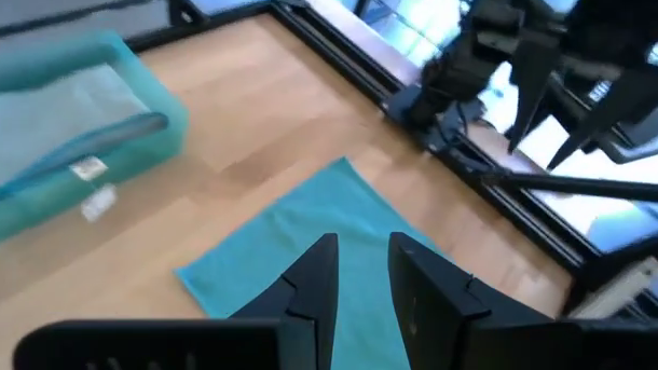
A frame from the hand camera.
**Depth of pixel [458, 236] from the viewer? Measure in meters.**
That's 0.523 m.

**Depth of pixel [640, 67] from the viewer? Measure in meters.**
That's 0.236 m.

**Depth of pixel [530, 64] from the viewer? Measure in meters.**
That's 0.265 m.

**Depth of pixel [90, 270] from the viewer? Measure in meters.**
That's 0.357 m.

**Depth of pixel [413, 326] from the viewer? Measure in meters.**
That's 0.077 m.

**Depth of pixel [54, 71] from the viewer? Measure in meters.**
That's 0.436 m.

